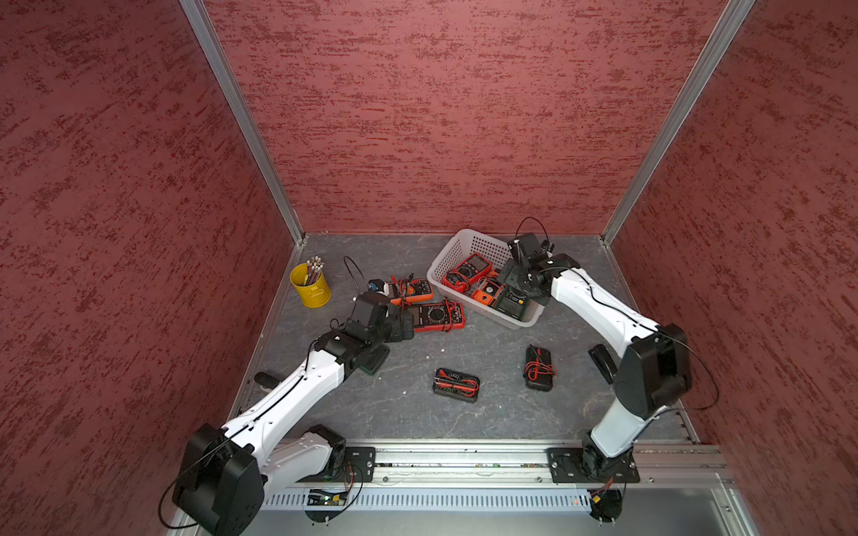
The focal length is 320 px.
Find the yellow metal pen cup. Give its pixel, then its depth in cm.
(317, 295), 97.2 cm
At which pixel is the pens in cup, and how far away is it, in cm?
(315, 264), 91.2 cm
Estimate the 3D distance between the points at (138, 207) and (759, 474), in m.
1.353
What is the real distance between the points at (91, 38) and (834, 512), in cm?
146.6
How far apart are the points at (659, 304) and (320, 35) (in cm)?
118.7
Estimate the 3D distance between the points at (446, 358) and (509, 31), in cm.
84.2
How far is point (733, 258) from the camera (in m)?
0.742
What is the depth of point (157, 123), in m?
0.643
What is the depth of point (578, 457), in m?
0.754
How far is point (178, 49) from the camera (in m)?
0.696
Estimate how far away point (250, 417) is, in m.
0.442
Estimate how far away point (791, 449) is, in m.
0.619
